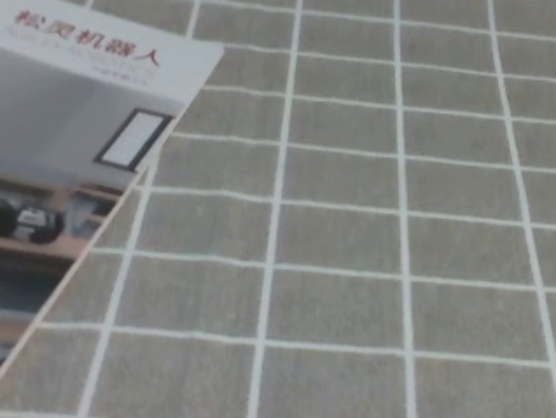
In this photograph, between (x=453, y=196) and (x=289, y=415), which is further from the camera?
(x=453, y=196)

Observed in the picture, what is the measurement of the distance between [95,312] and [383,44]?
230 millimetres

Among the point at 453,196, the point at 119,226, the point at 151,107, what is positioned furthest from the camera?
the point at 151,107

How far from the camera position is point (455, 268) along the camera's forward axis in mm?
387

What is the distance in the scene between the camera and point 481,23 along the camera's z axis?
1.792 ft

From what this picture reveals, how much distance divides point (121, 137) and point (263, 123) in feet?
0.195

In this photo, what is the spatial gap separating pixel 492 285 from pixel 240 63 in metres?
0.175

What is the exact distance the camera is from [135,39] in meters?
0.499

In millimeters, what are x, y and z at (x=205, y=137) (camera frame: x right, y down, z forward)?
(-29, -29, 443)

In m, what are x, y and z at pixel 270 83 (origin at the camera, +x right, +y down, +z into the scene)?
(-0.003, -0.056, 0.482)

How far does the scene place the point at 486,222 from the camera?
412mm

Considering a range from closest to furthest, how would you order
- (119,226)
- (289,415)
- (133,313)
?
1. (289,415)
2. (133,313)
3. (119,226)

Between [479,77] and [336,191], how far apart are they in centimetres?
12.3

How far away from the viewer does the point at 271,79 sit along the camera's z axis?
48.5 cm

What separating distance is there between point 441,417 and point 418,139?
0.524 feet

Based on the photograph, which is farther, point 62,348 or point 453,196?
point 453,196

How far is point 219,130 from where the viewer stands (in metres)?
0.449

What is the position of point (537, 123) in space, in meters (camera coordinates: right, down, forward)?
(0.117, -0.039, 0.474)

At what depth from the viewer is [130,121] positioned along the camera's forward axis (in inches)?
17.56

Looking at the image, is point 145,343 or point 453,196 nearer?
point 145,343

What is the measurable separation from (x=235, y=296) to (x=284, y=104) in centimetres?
13.0

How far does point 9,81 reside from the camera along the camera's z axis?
456mm

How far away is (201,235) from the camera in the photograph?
0.392 meters
